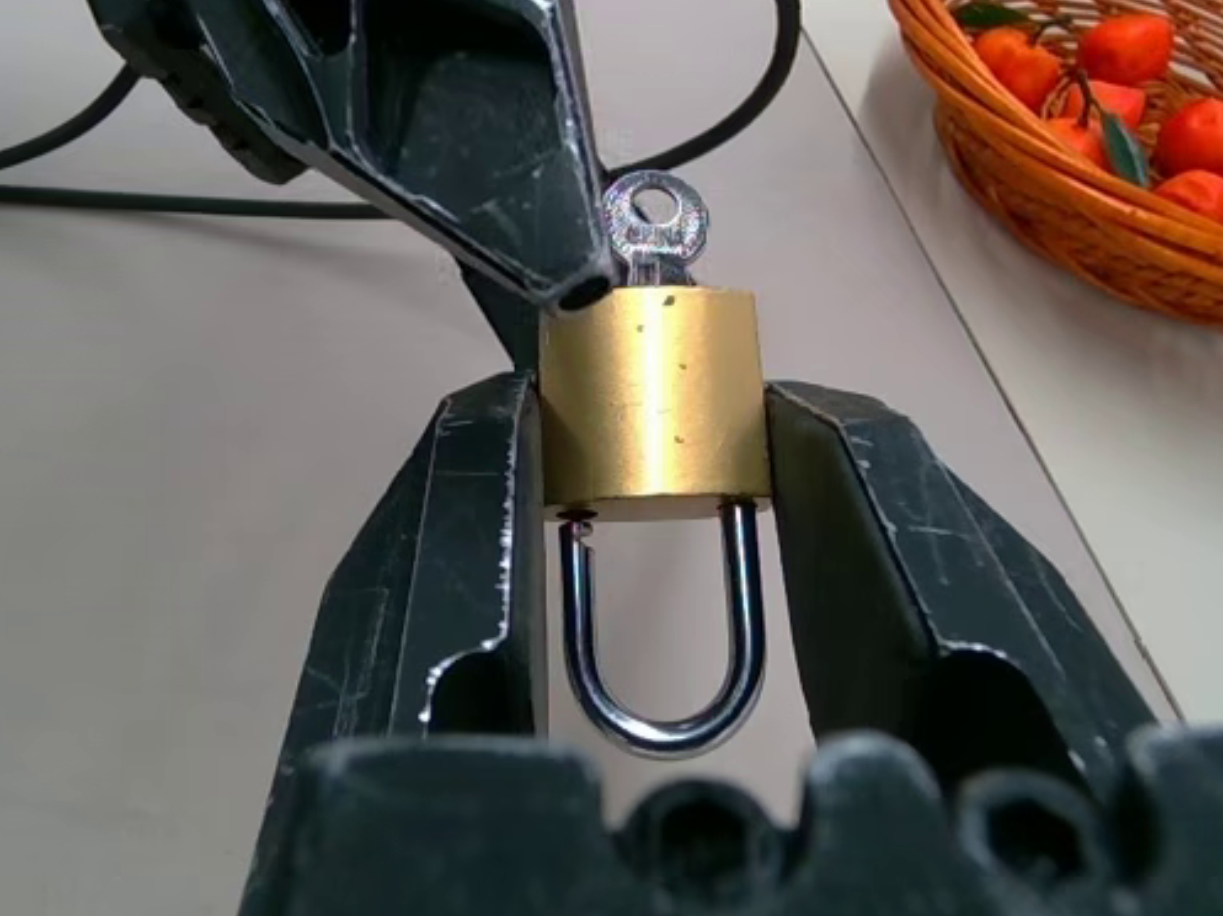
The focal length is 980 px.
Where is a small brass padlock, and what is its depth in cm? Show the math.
Position in the image: (650, 375)
Edges: (640, 173), (671, 753)
Apparent size = sqrt((671 - 640)^2 + (753 - 173)^2) = 581 px
True size ≈ 5.6 cm
Distance from the camera = focal length * true size / apparent size = 980 * 5.6 / 581 = 9.4 cm
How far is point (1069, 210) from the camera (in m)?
0.36
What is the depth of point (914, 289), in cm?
37.2
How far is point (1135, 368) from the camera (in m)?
0.38
